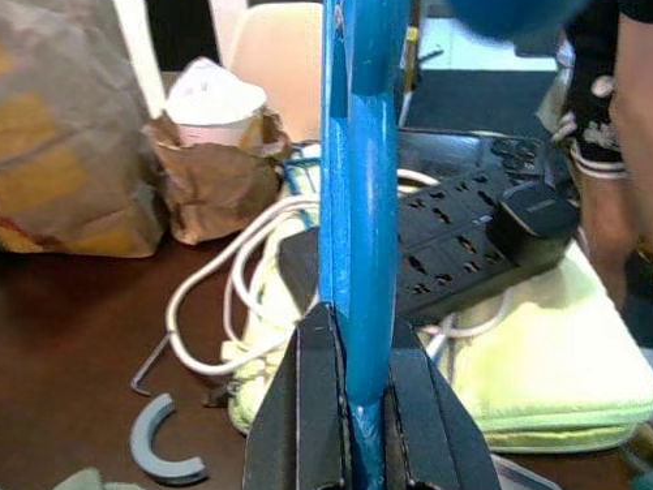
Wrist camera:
> Tell me: the spot at pixel (598,398) or the spot at pixel (296,416), which is nearer the camera? Use a full sentence.
In the comparison between the spot at pixel (598,398) and the spot at pixel (296,416), the closer to the camera is the spot at pixel (296,416).
> Would you say the spot at pixel (631,115) sits under 60 inches away from the camera?
Yes.
> Guess how far the spot at pixel (150,138) is from the lens. Roughly is fine. Use a full sentence.
Along the camera's viewing axis, the spot at pixel (150,138) is 18 inches out.
